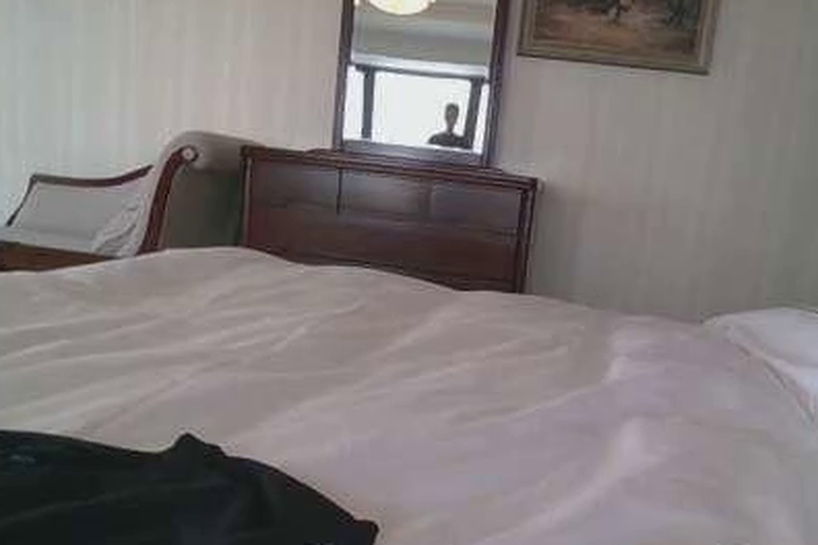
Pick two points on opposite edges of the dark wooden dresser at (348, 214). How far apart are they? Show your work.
Physical span ≈ 113.6 cm
Endpoints: (244, 202), (530, 235)
Apparent span = √((530 − 244)² + (235 − 202)²) = 288 px
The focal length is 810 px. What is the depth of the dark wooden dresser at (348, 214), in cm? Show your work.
Depth = focal length × physical span ÷ apparent span = 810 × 113.6 ÷ 288 = 319.5 cm
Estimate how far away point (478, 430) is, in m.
0.694
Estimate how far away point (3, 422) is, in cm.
58.4
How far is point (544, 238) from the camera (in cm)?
359.8
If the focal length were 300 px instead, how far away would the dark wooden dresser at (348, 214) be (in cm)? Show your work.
Depth = focal length × physical span ÷ apparent span = 300 × 113.6 ÷ 288 = 118.3 cm
